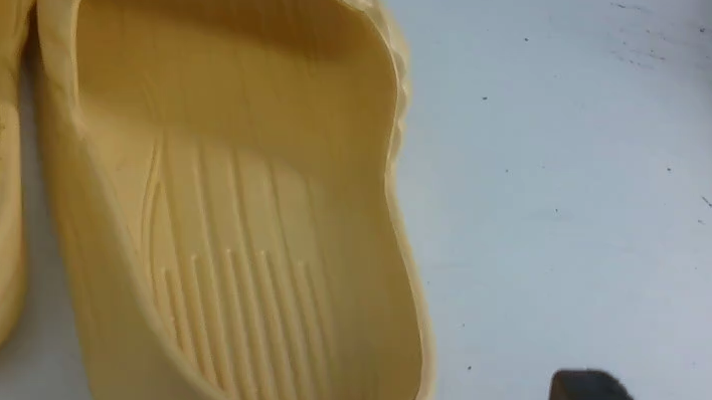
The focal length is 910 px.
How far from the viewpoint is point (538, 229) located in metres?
0.315

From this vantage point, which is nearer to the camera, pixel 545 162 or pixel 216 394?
pixel 216 394

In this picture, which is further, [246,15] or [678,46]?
[678,46]

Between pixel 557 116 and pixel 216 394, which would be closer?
pixel 216 394

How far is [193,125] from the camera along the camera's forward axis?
272mm

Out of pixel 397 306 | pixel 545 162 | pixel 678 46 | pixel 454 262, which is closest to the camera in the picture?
pixel 397 306

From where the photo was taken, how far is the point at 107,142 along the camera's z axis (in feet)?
0.838

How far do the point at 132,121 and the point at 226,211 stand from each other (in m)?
0.039

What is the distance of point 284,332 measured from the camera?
0.240 meters

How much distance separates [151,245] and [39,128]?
0.045 metres

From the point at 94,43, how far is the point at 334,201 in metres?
0.088

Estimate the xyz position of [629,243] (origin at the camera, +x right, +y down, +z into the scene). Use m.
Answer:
(0.099, 0.016, 0.330)

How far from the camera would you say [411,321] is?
9.45 inches

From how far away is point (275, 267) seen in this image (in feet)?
0.822

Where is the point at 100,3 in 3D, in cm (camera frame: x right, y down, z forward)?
(-8.1, -6.2, 28.7)

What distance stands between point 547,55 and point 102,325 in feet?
0.827

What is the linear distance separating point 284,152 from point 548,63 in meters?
0.156

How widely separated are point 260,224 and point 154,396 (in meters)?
0.082

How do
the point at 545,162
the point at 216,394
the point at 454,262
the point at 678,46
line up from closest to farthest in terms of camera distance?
1. the point at 216,394
2. the point at 454,262
3. the point at 545,162
4. the point at 678,46

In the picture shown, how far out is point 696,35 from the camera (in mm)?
461

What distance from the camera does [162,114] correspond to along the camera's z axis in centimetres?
27.0

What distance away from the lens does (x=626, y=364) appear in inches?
11.42

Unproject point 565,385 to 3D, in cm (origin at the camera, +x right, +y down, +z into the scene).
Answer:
(2.5, 2.2, 10.8)
